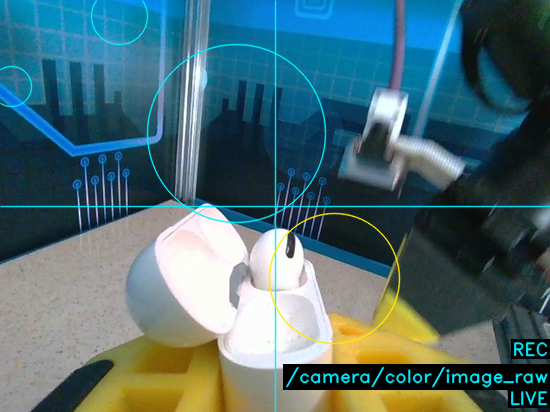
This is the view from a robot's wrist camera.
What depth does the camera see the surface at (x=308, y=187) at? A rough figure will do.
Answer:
Its depth is about 74 cm.
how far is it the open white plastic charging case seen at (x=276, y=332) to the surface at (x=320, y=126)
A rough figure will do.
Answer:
Roughly 66 cm.
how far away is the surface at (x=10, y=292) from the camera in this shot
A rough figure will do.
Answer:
Looks like 46 cm.
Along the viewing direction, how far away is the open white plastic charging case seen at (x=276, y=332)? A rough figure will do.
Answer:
Looks like 6 cm.
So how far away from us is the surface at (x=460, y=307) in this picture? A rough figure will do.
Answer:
About 17 cm from the camera.
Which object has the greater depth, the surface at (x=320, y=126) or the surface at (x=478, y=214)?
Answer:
The surface at (x=320, y=126), by depth.
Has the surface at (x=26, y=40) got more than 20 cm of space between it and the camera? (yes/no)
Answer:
Yes.
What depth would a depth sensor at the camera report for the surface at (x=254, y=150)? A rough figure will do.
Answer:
It's about 77 cm away.
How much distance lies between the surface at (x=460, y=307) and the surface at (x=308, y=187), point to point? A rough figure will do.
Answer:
~58 cm
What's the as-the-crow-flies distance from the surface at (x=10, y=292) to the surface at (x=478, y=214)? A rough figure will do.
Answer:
Roughly 55 cm in a straight line.
